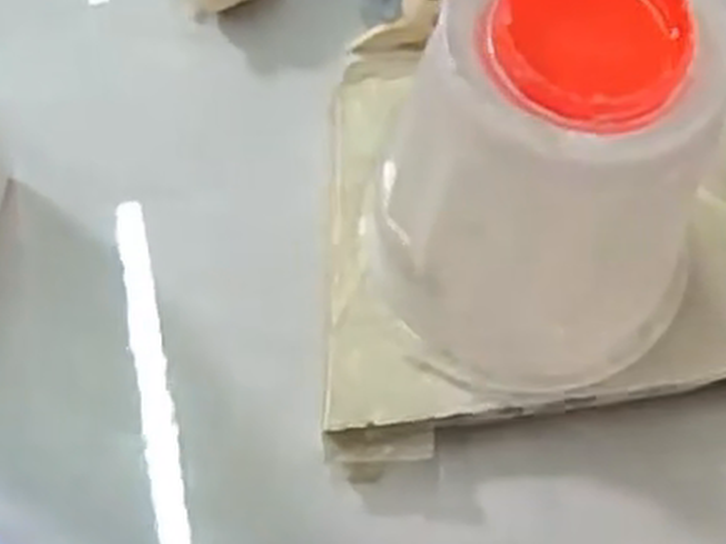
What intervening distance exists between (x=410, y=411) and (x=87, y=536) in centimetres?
5.9

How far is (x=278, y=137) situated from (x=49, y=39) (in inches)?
2.15

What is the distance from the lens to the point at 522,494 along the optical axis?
0.645 ft

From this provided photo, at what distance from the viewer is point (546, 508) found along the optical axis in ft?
0.643

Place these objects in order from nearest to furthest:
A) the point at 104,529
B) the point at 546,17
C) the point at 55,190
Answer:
1. the point at 546,17
2. the point at 104,529
3. the point at 55,190

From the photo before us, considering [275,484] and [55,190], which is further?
[55,190]

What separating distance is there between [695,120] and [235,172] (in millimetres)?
100

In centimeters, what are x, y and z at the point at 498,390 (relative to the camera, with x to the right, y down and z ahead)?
(2.3, 2.0, 19.3)

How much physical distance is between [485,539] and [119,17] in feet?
0.426

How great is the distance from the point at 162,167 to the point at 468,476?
0.274ft

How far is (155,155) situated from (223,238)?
0.92 inches

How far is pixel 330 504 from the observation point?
196mm

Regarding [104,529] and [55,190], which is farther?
[55,190]

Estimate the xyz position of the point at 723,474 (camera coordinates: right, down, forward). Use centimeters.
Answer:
(6.1, 3.5, 19.9)

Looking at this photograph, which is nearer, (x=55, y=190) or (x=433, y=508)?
(x=433, y=508)

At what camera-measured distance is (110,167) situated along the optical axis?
0.220m

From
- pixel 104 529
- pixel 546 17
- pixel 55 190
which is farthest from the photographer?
pixel 55 190

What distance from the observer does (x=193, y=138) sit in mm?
224

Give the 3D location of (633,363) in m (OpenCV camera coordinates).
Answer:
(0.045, 0.015, 0.195)

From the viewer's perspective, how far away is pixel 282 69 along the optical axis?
0.764 ft

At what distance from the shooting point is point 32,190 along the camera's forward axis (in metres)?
0.218

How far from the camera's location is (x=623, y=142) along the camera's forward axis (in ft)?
0.480

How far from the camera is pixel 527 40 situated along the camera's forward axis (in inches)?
5.89
